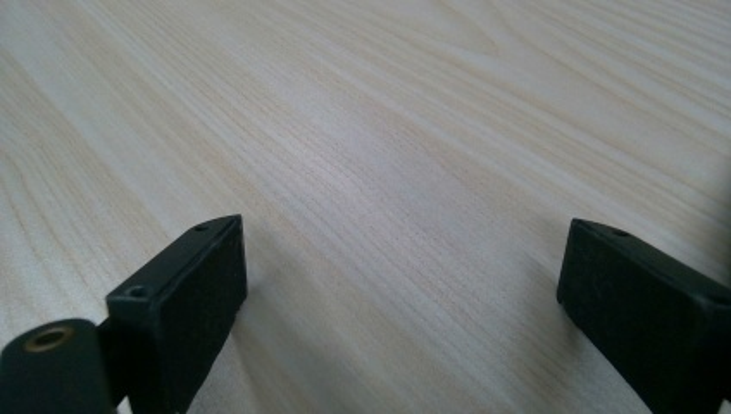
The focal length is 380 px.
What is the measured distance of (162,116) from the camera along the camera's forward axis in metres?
0.131

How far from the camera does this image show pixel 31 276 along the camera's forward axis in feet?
0.341

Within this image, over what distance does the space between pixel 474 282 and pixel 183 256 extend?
74 mm

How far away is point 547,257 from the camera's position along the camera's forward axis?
0.107 metres

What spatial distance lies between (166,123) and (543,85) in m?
0.137

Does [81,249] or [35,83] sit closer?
[81,249]

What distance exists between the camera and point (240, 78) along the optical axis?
0.458 ft

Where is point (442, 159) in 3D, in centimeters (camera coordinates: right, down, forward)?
(2.5, -1.5, 12.3)

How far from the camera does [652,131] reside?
5.08 inches

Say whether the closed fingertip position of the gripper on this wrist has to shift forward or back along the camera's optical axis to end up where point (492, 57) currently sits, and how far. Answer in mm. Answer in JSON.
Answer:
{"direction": "forward", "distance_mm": 33}

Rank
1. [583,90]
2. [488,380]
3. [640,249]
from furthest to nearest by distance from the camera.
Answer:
[583,90]
[488,380]
[640,249]

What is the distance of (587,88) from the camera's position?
0.455 ft

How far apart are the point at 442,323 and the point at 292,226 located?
0.050m

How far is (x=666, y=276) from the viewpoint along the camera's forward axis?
58 millimetres

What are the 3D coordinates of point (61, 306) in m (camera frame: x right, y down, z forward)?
(-0.082, 0.027, 0.100)

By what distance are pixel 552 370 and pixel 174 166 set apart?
0.124m

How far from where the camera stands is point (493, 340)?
9.6 cm

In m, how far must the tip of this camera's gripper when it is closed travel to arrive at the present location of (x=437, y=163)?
0.027

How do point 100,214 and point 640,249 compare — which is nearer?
point 640,249

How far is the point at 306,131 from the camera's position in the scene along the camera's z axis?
5.03 inches

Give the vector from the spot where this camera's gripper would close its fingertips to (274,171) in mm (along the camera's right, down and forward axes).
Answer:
(-38, -18, 8)

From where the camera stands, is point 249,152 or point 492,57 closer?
point 249,152

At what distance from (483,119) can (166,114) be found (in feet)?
0.366

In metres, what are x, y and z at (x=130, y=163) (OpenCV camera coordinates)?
(-0.077, -0.014, 0.122)

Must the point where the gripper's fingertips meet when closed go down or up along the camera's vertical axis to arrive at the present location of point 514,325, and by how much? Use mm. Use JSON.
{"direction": "down", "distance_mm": 25}

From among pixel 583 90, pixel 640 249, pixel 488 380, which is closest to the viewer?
pixel 640 249

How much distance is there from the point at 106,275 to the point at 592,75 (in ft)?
0.583
